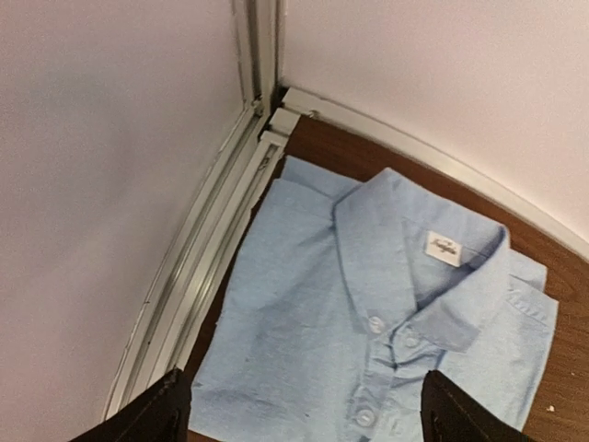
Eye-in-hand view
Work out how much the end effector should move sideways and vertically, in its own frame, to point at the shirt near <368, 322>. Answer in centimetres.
To line the gripper up with the shirt near <368, 322> in its own frame, it should move 4.2 cm to the right and 5.1 cm down.

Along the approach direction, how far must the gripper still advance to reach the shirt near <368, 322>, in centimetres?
Along the tool axis, the shirt near <368, 322> sits beyond the tool tip by 9.2 cm.

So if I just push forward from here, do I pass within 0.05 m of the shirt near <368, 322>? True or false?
false

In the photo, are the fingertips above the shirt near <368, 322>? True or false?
False.

